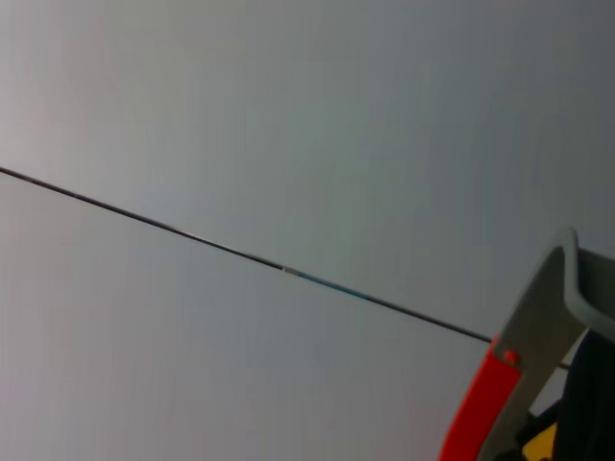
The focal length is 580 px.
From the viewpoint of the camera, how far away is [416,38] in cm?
49.4

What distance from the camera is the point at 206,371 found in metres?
0.47

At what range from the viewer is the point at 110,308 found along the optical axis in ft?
1.63

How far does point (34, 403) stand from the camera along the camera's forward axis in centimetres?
49.5

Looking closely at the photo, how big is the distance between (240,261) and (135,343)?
111 mm

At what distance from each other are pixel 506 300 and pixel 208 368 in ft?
0.78

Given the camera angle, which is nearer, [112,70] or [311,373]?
[311,373]

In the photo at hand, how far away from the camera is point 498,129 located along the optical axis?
46.6cm

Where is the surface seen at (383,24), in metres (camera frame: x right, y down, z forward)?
(0.071, -0.179, 0.502)

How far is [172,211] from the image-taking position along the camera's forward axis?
1.645 feet

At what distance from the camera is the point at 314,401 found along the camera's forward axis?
1.479 ft

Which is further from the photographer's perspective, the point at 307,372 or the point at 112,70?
the point at 112,70

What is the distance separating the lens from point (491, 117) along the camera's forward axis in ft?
1.54

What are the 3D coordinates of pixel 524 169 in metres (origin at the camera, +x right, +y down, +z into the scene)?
(0.172, -0.050, 0.456)

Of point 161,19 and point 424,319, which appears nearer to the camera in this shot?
point 424,319

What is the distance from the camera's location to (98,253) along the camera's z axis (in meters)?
0.51

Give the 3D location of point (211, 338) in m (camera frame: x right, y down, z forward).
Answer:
(-0.072, 0.085, 0.475)

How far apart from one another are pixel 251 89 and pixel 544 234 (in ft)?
0.88

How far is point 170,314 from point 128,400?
2.99 inches

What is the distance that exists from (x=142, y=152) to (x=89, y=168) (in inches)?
2.00

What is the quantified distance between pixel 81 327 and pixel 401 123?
0.32 meters
